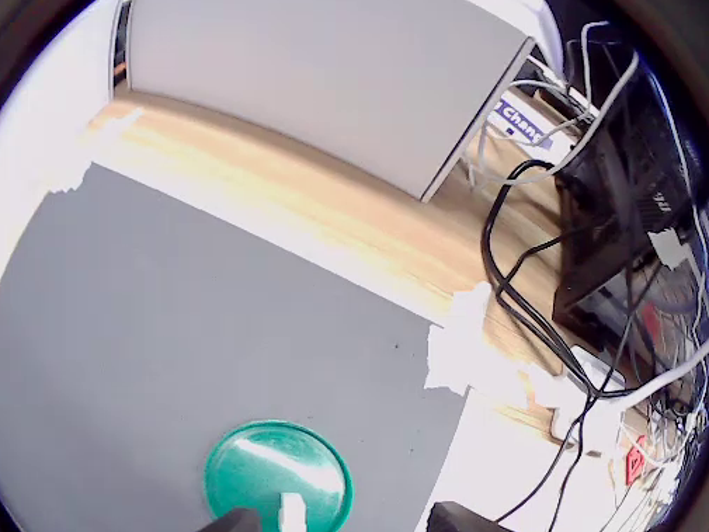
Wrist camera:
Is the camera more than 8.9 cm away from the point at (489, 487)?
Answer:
Yes
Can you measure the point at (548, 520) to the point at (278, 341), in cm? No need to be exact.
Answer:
I get 26 cm.
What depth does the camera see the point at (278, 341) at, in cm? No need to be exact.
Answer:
Roughly 23 cm from the viewpoint.
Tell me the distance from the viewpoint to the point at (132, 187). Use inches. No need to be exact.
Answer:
About 10 in from the camera.
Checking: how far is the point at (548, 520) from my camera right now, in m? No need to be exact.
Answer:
0.21 m or so.
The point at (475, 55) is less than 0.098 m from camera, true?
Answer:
No
